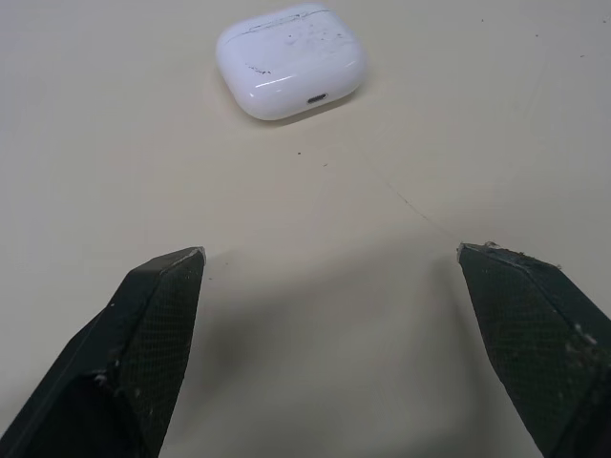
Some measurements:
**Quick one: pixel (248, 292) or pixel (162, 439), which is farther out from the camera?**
Pixel (248, 292) is the more distant one.

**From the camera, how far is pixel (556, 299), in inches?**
Somewhere near 2.6 inches.

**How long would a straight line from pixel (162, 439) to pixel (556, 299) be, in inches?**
Around 3.0 inches, point to point.

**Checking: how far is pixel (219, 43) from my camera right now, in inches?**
Somewhere near 5.1 inches.

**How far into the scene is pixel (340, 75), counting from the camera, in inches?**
Approximately 4.9 inches.

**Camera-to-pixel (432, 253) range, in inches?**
Roughly 4.4 inches.

